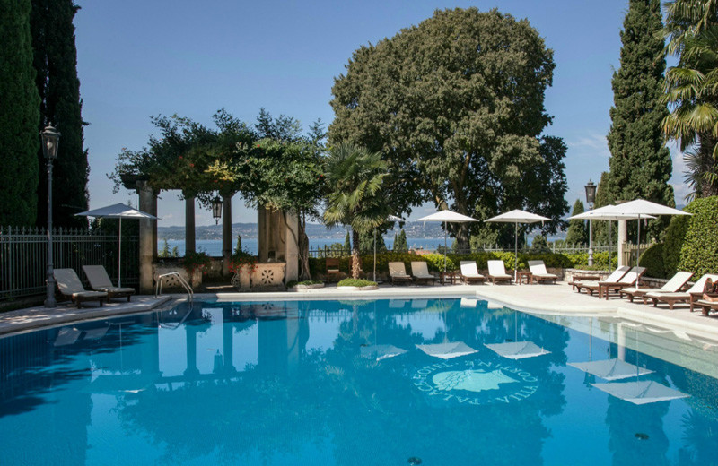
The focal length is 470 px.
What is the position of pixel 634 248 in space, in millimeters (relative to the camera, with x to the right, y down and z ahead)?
(10243, 585, 17531)

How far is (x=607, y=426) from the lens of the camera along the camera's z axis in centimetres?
534

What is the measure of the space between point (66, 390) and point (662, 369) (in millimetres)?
8948

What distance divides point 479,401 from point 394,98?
16.1m

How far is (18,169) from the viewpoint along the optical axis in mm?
12438

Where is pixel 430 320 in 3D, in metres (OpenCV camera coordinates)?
(1.79, 2.20, 11.81)

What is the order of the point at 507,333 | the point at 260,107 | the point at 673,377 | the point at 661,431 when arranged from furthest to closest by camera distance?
the point at 260,107 > the point at 507,333 > the point at 673,377 > the point at 661,431

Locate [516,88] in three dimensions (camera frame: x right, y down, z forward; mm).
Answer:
(6665, -6133, 19922)

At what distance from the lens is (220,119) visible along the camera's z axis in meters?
16.0

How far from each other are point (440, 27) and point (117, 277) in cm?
1649

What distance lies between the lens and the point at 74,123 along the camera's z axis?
50.8 ft

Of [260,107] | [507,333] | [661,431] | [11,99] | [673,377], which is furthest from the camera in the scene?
[260,107]

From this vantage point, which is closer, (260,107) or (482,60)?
(260,107)

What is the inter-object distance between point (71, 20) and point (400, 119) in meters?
12.2

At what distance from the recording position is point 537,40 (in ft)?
67.4

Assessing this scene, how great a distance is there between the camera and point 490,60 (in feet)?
63.6

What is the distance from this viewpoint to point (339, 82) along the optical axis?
23656 millimetres

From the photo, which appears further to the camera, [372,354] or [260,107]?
[260,107]

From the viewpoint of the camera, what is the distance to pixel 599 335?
987cm

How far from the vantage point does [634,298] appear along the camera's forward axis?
45.3 ft

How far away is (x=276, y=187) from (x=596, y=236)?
68.8 ft

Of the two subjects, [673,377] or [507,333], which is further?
[507,333]

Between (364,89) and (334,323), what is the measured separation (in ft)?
43.7
